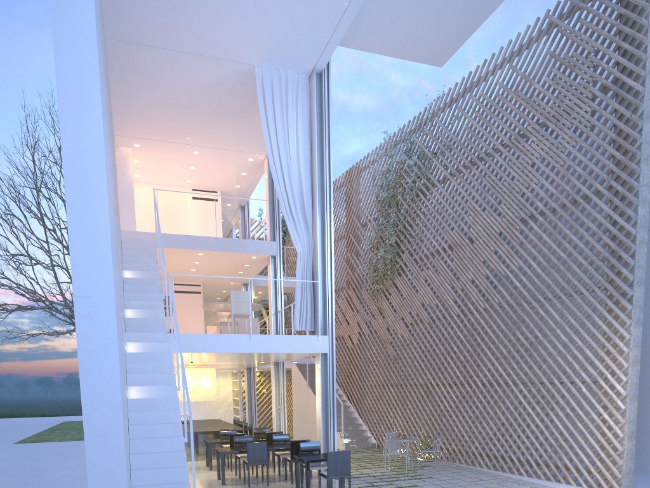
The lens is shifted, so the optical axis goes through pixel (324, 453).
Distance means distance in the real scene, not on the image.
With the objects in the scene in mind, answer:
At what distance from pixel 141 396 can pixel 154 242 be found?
286 centimetres

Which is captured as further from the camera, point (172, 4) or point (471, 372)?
point (471, 372)

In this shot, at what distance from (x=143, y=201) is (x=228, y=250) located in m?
1.88

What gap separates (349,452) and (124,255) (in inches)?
141

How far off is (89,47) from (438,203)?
4597 millimetres

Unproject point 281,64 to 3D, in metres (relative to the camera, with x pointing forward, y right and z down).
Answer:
(4.61, -0.38, -3.44)

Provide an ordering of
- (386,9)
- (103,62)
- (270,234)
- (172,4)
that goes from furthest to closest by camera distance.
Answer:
(270,234) → (386,9) → (172,4) → (103,62)

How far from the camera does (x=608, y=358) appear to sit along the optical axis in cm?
426

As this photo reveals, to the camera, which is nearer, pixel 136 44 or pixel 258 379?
pixel 136 44

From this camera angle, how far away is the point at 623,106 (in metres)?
4.05

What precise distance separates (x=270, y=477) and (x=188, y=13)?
3.85 metres

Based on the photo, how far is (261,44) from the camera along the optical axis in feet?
14.2

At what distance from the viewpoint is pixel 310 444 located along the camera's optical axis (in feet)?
15.5

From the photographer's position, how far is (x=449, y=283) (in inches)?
234

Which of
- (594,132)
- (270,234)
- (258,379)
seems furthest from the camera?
(258,379)

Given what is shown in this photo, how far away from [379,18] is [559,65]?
5.27ft

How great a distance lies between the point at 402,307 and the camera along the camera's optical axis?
6.78 m

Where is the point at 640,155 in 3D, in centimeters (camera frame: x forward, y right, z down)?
(397, 239, -227)

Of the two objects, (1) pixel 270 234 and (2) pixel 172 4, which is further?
(1) pixel 270 234

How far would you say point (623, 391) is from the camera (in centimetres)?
416

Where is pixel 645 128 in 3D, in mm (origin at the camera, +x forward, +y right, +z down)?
(3973, 2441, -2479)

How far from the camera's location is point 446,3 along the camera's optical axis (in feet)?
13.8

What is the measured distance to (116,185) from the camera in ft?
16.5
